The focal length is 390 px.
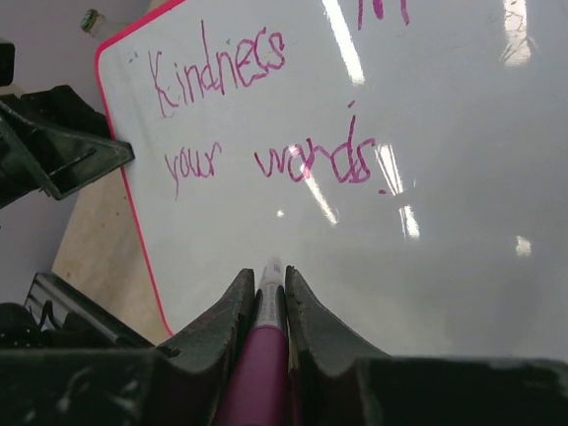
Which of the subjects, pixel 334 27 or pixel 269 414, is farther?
pixel 334 27

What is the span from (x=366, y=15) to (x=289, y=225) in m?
0.127

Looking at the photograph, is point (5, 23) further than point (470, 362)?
Yes

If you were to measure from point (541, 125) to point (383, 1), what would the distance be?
0.088 metres

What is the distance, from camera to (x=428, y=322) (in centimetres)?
20.9

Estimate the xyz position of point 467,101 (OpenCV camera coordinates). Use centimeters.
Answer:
(8.0, -4.9, 16.9)

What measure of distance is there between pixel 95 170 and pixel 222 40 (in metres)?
0.191

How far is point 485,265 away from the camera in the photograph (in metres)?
0.182

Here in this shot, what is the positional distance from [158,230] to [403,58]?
253 millimetres

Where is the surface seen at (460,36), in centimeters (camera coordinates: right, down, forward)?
(7.4, -7.4, 16.4)

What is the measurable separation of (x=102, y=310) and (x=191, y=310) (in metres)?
0.294

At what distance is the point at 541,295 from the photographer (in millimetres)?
170

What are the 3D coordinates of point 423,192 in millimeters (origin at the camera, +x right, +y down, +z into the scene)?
(69, -10, 191)

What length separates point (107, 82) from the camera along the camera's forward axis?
1.081 feet

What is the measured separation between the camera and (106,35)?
46.5 centimetres

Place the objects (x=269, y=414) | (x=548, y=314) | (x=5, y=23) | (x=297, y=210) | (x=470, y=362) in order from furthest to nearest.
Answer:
(x=5, y=23) > (x=297, y=210) > (x=548, y=314) > (x=269, y=414) > (x=470, y=362)

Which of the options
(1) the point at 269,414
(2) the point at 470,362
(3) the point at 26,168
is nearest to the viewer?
(2) the point at 470,362

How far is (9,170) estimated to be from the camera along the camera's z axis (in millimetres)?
377

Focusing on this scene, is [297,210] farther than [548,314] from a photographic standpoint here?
Yes

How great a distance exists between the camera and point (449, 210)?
0.186 m

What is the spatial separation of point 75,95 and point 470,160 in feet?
1.325

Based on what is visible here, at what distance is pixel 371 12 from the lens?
0.183 m

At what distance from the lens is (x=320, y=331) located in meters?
0.087
